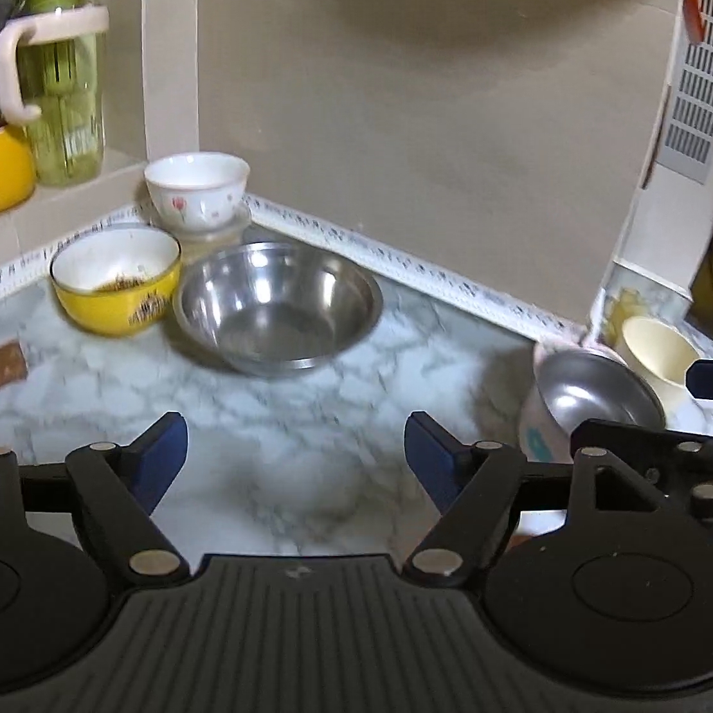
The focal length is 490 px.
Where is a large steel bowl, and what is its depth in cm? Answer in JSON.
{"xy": [279, 305], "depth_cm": 49.1}
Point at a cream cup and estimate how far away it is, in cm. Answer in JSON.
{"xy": [659, 357], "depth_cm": 43.3}
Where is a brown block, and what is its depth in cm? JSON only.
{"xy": [1, 366], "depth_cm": 38.9}
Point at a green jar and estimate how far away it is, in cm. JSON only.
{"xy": [63, 69], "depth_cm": 39.6}
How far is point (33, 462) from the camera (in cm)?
32.5
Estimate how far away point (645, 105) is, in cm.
26.7
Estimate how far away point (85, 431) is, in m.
0.358
